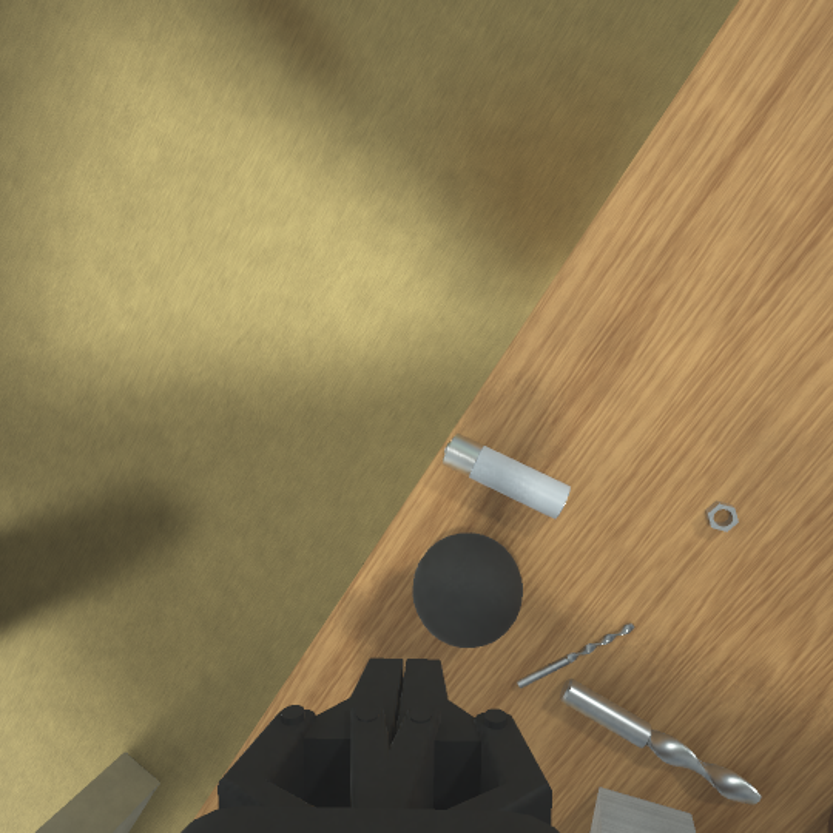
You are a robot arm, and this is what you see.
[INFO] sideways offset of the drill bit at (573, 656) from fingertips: right: 6.2 cm
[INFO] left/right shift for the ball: right: 1.8 cm
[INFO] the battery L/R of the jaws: right
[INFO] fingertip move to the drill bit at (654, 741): right: 9.3 cm, down: 6.5 cm, forward: 7.6 cm
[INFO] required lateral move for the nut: right
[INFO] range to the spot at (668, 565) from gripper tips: 12.7 cm
